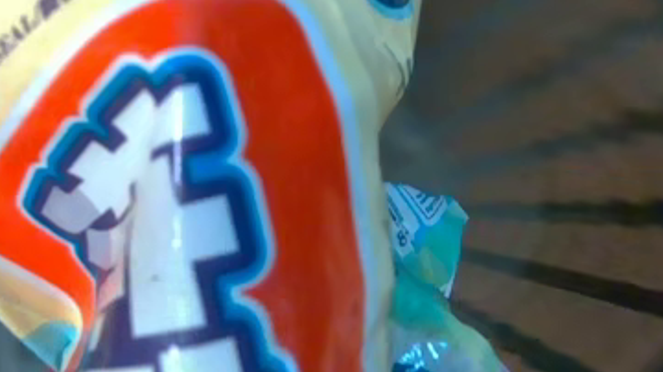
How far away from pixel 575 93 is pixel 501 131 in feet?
0.240

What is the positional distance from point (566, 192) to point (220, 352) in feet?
0.843

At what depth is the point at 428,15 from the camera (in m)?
0.303

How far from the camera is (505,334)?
0.842 feet

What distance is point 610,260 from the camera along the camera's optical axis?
23.9 centimetres

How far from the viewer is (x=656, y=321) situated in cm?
19.8

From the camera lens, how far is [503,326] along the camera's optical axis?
26.2cm

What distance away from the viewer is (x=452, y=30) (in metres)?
0.293

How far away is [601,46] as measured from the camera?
0.217 meters

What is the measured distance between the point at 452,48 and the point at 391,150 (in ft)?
0.346

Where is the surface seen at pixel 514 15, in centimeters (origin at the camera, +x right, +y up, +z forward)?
(7.5, 7.0, 24.7)

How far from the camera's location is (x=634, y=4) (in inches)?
7.60

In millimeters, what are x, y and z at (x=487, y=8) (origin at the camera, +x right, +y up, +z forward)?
(66, 77, 258)

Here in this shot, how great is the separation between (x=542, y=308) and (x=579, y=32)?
0.110m

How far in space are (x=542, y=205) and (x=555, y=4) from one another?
110 millimetres

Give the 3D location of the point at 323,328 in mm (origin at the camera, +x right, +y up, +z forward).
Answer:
(-1, -14, 60)

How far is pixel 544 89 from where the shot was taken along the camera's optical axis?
0.863 feet

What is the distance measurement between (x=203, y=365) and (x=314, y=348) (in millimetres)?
11
